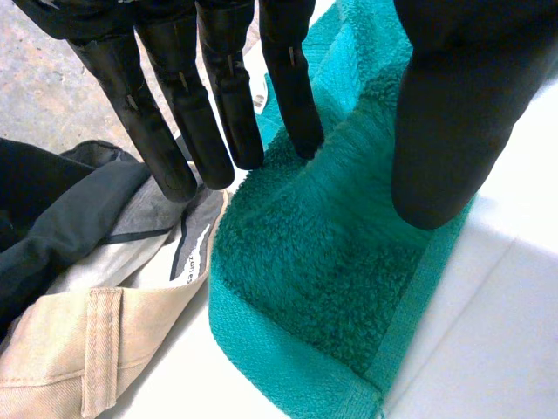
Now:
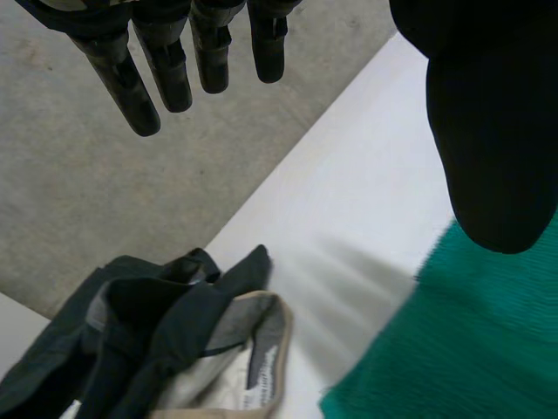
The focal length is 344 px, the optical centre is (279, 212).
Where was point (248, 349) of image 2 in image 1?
[177, 240]
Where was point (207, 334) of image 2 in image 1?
[114, 215]
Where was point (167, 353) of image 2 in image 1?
[53, 235]
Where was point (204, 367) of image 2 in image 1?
[110, 258]
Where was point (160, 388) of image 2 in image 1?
[42, 280]
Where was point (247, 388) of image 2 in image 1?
[172, 278]
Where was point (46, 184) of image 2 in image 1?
out of view
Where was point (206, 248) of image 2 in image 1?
hidden
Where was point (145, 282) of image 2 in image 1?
[25, 149]
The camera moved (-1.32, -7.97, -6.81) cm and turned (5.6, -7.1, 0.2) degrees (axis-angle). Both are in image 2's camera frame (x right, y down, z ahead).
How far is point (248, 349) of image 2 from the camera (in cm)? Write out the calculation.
Match in image 1: (177, 240)
Lens distortion: small
Corrected for the turn = (177, 240) rotated by (-5.6, 7.1, -0.2) degrees = (221, 273)
Shift in y = 273 - 349 = -76 px
Pixels from centre = 273 - 212 = 61 px
Depth = (focal length · move down - pixels from centre · move ahead) / shift = (344 · (-7.97) - 61 · (-6.81)) / (-76) = (-2741.68 - (-415.41)) / (-76) = -2326.27 / (-76) = 30.6 cm
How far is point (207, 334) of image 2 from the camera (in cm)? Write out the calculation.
Match in image 1: (114, 215)
Lens distortion: small
Corrected for the turn = (114, 215) rotated by (-5.6, 7.1, -0.2) degrees = (163, 248)
Shift in y = 248 - 334 = -86 px
Pixels from centre = 248 - 212 = 36 px
Depth = (focal length · move down - pixels from centre · move ahead) / shift = (344 · (-7.97) - 36 · (-6.81)) / (-86) = (-2741.68 - (-245.16)) / (-86) = -2496.52 / (-86) = 29.0 cm
